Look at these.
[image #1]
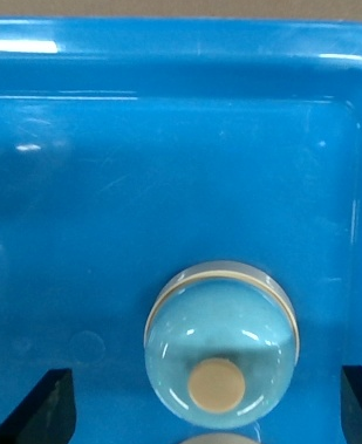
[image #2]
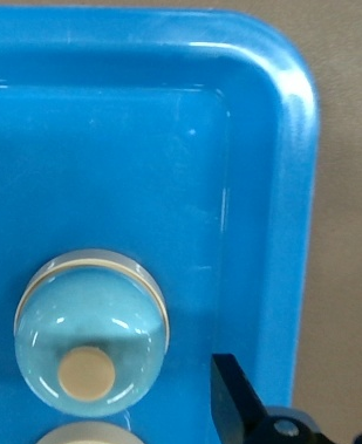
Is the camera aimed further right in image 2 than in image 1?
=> yes
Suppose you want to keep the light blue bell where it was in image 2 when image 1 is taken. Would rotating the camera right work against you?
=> no
